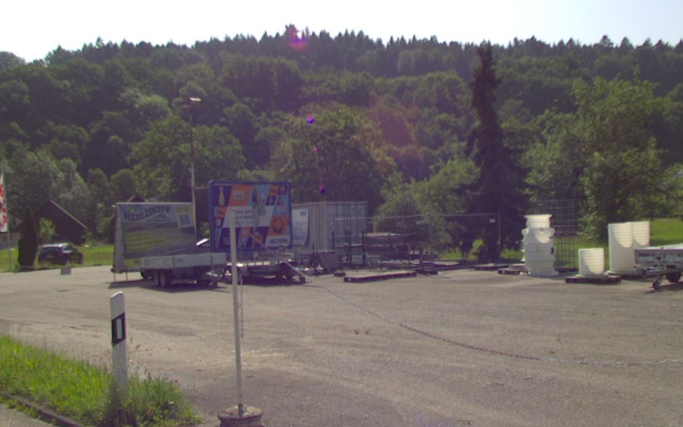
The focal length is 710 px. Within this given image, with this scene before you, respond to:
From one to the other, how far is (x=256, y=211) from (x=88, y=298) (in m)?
9.48

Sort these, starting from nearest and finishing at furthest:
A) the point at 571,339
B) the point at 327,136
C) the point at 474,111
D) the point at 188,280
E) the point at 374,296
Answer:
the point at 571,339 < the point at 374,296 < the point at 188,280 < the point at 474,111 < the point at 327,136

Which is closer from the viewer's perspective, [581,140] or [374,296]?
[374,296]

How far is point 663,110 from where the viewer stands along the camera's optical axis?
4293cm

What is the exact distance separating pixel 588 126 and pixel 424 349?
1329 inches

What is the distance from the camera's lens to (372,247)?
30409 millimetres

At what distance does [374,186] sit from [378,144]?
1551cm

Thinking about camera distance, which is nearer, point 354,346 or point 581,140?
point 354,346

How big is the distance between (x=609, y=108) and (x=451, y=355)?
121 feet

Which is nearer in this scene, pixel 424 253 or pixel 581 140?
pixel 424 253

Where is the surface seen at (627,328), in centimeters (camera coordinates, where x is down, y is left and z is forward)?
(175, -449, 1121)

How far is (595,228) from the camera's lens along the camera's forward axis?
121ft

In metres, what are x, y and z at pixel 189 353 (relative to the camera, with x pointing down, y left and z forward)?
(2.07, 2.31, 10.69)

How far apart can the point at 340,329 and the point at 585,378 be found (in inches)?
217

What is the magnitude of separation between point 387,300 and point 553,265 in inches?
291

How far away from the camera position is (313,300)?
710 inches

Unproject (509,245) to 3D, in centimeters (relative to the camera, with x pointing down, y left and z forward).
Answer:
(117, -616, 2630)

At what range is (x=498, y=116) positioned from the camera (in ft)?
93.7

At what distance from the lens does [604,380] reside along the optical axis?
7.45 meters

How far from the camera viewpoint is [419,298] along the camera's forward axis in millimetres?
17413

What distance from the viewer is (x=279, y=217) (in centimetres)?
3040

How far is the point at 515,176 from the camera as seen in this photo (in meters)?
27.5

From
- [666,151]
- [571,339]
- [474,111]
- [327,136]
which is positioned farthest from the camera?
[327,136]
